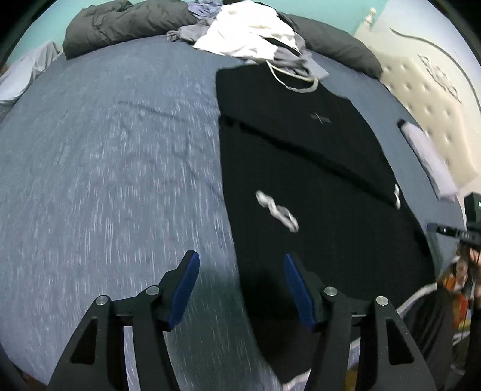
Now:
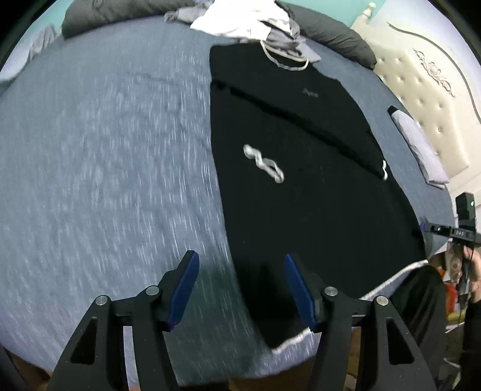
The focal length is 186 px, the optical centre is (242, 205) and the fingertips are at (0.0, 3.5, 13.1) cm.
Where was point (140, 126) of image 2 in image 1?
[147, 171]
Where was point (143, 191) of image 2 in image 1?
[156, 246]
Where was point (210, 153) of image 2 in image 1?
[222, 202]
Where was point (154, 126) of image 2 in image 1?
[162, 172]
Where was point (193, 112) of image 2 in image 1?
[202, 153]
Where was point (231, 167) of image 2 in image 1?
[243, 211]
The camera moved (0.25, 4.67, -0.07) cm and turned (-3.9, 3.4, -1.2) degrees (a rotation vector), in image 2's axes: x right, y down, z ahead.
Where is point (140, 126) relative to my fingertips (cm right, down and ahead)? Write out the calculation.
In image 1: (147, 171)
Lens distortion: too large to triangulate
Depth by eye ≈ 20.9 cm
Right of the camera ≈ -14.0 cm
Down from the camera ≈ -10.8 cm
From the fingertips = (right, down, depth) - fingertips = (-14.0, -10.8, 20.9) - (0.0, 3.5, 13.1) = (-14.0, -14.3, 7.8) cm
Would the fingertips close on that exact spot? no
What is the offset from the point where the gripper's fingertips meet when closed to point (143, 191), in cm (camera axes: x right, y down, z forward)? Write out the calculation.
In image 1: (156, 246)
Lens distortion: too large to triangulate
Depth by eye ≈ 18.4 cm
Right of the camera ≈ -11.0 cm
Down from the camera ≈ -1.6 cm
From the fingertips = (right, down, depth) - fingertips = (-11.0, -1.6, 18.4) - (0.0, 3.5, 13.1) = (-11.0, -5.1, 5.3) cm
Would the fingertips close on that exact spot? no
